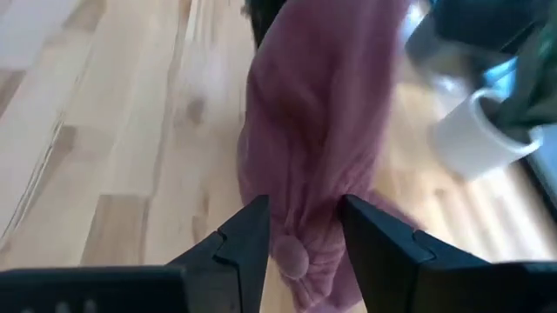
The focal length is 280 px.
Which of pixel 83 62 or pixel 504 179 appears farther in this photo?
pixel 504 179

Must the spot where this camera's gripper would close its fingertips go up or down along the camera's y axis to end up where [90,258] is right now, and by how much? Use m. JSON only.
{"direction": "down", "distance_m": 0.056}

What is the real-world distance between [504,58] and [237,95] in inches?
16.80

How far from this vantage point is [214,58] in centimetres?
35.1

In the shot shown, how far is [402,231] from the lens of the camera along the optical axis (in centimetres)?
7.3

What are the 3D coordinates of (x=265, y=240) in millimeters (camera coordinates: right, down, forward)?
(-5, 26, 89)

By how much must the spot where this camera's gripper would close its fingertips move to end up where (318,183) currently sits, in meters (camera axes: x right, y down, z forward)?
(0.003, -0.009, -0.001)

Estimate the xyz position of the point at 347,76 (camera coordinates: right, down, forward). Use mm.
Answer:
(25, -30, 106)

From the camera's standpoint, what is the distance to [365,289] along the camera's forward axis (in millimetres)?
84

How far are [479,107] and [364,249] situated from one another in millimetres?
365

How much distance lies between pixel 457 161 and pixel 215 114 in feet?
1.009

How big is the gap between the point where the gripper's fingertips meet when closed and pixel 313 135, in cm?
2.7

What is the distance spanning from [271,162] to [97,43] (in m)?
0.301

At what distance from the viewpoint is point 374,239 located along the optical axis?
7.6cm

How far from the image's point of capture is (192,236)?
236mm

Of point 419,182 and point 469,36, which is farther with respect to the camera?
point 469,36

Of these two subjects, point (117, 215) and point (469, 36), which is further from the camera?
point (469, 36)

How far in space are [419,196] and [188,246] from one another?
0.265m

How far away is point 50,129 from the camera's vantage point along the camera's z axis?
9.61 inches

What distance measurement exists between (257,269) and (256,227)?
0.040ft

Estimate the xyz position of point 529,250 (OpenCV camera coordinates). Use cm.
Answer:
(30.8, 11.7, 34.8)

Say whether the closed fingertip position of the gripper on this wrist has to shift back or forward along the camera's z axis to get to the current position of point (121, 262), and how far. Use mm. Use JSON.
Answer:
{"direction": "forward", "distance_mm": 102}

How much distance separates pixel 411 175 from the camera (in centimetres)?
35.3

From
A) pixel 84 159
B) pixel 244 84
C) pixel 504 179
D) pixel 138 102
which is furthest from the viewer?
pixel 504 179

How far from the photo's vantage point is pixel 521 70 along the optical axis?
292 millimetres

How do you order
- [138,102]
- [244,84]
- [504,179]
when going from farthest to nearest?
1. [504,179]
2. [244,84]
3. [138,102]

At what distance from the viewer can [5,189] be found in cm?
21.1
